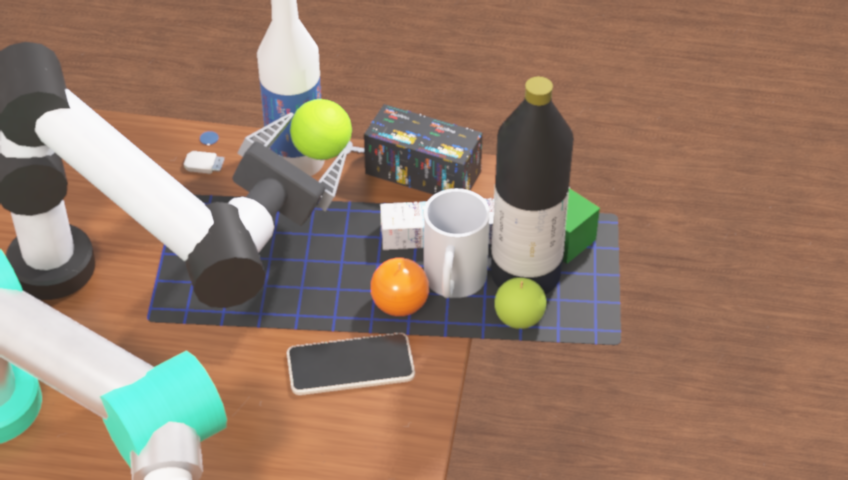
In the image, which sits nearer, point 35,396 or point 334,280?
point 35,396

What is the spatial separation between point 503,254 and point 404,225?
14.4cm

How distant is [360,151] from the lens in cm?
217.7

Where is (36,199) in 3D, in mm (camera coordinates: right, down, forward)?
(-450, -47, 1884)

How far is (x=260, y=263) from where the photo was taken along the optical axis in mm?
1797

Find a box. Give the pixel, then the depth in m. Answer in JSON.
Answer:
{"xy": [421, 151], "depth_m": 2.077}

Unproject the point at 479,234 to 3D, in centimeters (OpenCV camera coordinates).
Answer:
(6.6, -0.7, 193.6)

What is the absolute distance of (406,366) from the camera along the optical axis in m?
1.921

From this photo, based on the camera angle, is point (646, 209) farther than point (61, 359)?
Yes

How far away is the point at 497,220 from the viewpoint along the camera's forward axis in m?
1.938

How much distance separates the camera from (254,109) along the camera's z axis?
3389 millimetres

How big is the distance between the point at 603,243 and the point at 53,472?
73.5 centimetres

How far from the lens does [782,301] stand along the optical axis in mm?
3032

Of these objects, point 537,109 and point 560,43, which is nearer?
point 537,109

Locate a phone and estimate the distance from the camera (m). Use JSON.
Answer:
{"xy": [350, 363], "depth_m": 1.924}

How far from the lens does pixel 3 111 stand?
1.778 m

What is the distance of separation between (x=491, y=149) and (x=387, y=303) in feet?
4.589

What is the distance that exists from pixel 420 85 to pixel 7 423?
1.756 metres

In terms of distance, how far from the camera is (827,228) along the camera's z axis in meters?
3.159
